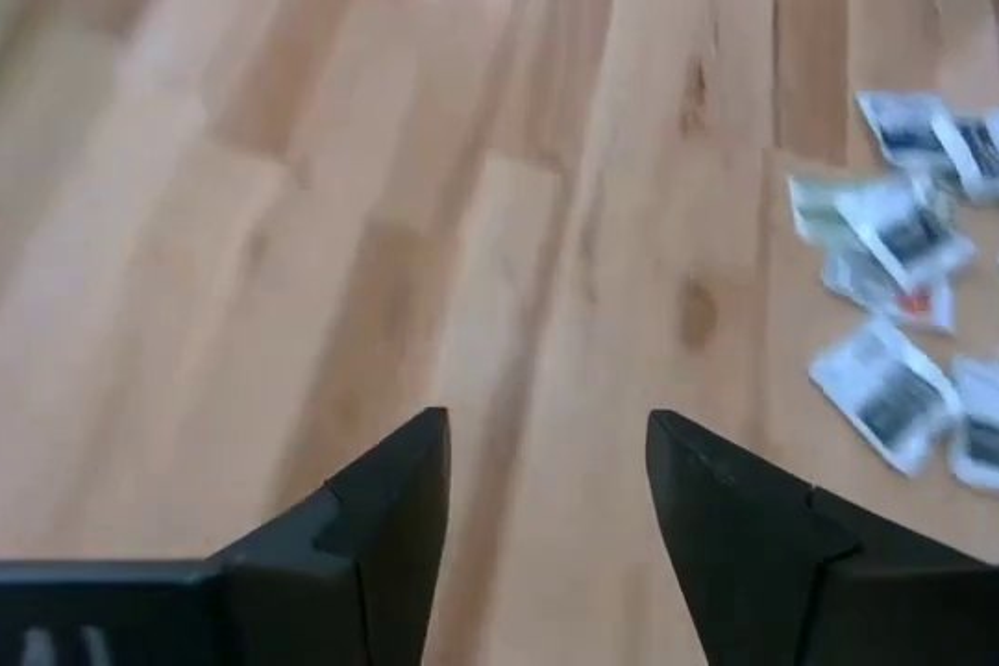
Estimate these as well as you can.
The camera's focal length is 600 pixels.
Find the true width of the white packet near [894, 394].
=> Around 5.4 cm across.
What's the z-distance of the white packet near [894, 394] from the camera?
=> Close to 25.5 cm.
